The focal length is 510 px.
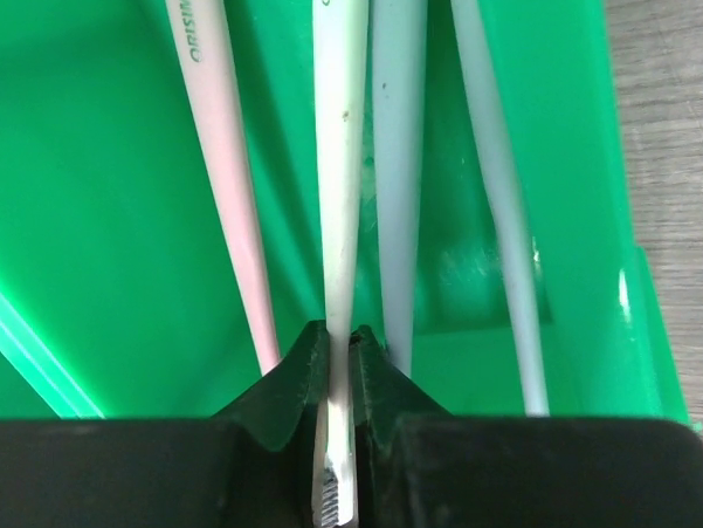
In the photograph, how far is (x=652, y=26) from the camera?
4.23 inches

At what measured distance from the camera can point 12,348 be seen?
113 mm

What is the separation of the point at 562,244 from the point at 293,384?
0.061 metres

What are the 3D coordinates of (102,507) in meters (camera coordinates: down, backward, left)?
(0.015, -0.030, 0.015)

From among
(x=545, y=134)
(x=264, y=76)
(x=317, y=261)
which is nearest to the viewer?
(x=545, y=134)

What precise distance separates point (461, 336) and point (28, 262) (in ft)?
0.399

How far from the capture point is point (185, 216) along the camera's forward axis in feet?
0.480

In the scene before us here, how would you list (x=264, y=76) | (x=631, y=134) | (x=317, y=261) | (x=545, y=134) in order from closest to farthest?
(x=545, y=134) → (x=631, y=134) → (x=264, y=76) → (x=317, y=261)

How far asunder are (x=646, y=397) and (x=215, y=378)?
110 millimetres

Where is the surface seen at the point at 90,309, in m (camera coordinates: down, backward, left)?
(0.011, -0.118, 0.061)

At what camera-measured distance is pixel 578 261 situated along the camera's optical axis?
0.338 ft

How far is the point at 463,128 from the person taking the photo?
0.129m

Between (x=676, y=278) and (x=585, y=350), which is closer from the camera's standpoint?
(x=585, y=350)

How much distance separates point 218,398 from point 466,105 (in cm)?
10.5

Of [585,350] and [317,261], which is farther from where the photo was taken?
[317,261]

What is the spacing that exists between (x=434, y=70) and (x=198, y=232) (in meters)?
0.080

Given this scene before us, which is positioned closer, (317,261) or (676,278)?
(676,278)

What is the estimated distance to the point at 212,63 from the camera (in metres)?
0.123

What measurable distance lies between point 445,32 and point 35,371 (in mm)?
124

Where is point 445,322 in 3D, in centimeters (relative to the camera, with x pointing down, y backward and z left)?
(1.9, -16.6, -3.1)

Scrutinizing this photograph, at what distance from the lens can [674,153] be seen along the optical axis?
120 mm

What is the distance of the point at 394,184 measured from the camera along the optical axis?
0.379 feet

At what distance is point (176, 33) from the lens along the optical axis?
0.123 meters
